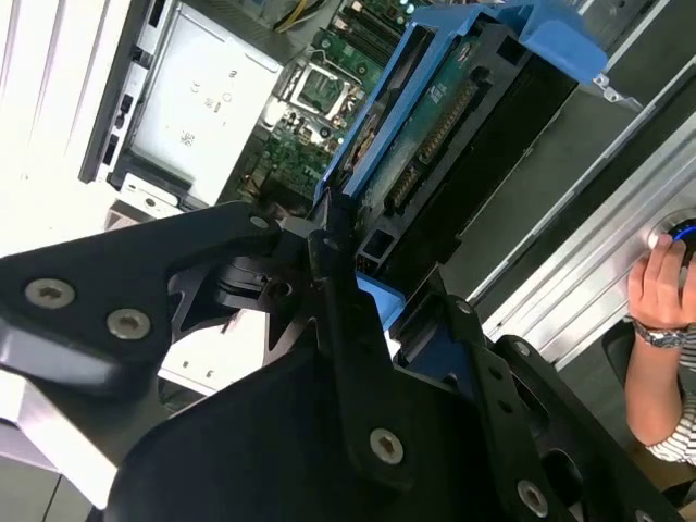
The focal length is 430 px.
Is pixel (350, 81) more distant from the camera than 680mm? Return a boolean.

False

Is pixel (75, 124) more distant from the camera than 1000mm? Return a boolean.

False

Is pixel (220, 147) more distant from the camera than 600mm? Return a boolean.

False

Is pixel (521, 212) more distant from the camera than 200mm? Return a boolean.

True

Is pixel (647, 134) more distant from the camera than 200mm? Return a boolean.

True

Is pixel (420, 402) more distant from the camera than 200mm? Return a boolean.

False

